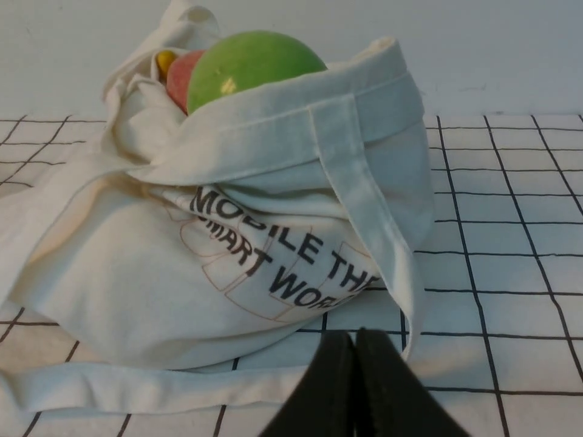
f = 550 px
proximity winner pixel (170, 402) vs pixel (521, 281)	pixel (170, 402)
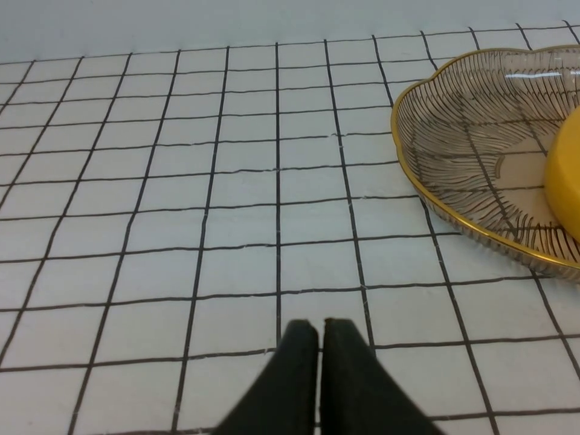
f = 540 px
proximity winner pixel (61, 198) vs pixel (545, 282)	pixel (545, 282)
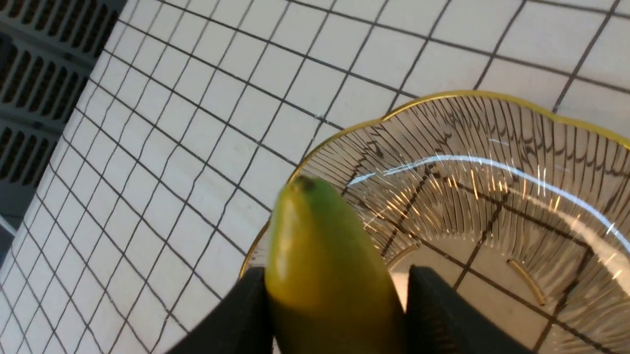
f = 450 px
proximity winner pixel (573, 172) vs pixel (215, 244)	pixel (573, 172)
